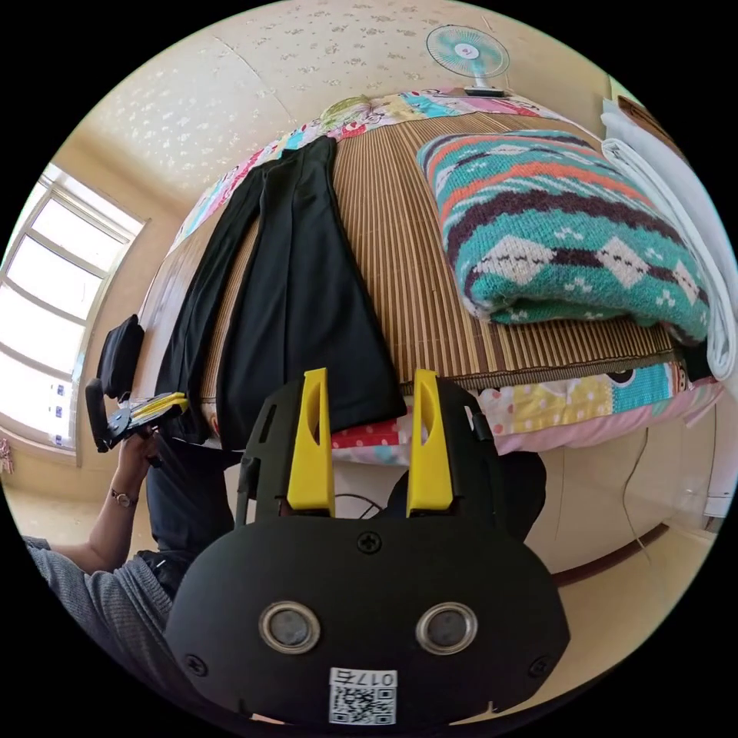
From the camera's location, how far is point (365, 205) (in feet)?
1.020

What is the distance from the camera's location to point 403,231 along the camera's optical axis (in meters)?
0.266

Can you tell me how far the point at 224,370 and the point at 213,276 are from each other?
0.249 m

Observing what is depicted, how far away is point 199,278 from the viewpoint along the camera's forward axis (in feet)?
1.219

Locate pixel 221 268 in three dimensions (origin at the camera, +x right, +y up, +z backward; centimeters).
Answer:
(-32.0, 23.5, -36.7)

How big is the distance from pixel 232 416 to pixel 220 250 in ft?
1.333

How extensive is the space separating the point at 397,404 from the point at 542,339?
0.170 metres

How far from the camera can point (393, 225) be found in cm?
27.7

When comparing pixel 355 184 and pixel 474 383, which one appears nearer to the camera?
pixel 474 383

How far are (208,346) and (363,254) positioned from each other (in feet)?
1.047

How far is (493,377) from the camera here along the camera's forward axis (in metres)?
0.193

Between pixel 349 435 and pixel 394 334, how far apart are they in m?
0.124

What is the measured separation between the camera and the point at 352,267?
26.3 centimetres

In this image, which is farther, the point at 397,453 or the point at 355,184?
the point at 355,184

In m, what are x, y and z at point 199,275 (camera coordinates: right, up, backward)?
(-0.398, 0.237, -0.377)

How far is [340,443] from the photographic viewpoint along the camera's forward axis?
238mm

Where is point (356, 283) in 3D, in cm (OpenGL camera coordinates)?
(-1.6, 11.7, -25.4)

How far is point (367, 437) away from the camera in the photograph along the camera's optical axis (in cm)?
22.8

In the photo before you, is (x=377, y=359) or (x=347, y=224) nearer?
(x=377, y=359)

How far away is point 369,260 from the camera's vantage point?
0.904ft

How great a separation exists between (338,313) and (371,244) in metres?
0.132
